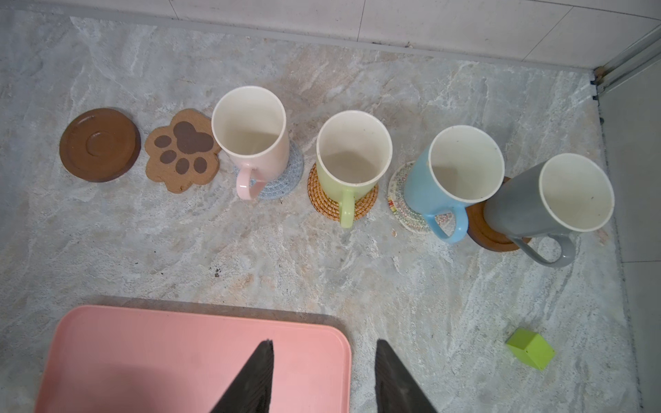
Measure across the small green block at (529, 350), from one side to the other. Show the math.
Actual span ≈ 4.0 cm
Edges: (520, 361), (541, 336)
Apparent span = √((541 - 520)² + (361 - 336)²) = 33 px
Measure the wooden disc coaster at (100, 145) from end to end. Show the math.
Actual span ≈ 11.8 cm
Edges: (76, 117), (123, 174)
Apparent span = √((123 - 76)² + (174 - 117)²) = 74 px
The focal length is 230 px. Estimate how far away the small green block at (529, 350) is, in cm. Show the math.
Depth = focal length × actual span / apparent span = 230 × 4.0 / 33 = 27.9 cm
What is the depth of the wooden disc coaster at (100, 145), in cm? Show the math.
Depth = focal length × actual span / apparent span = 230 × 11.8 / 74 = 36.7 cm
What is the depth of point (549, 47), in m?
0.41
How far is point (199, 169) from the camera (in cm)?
35.9
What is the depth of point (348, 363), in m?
0.30
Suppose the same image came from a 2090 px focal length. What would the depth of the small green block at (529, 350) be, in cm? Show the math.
Depth = focal length × actual span / apparent span = 2090 × 4.0 / 33 = 253.3 cm
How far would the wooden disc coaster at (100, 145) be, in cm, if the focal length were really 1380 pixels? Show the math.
Depth = focal length × actual span / apparent span = 1380 × 11.8 / 74 = 220.1 cm
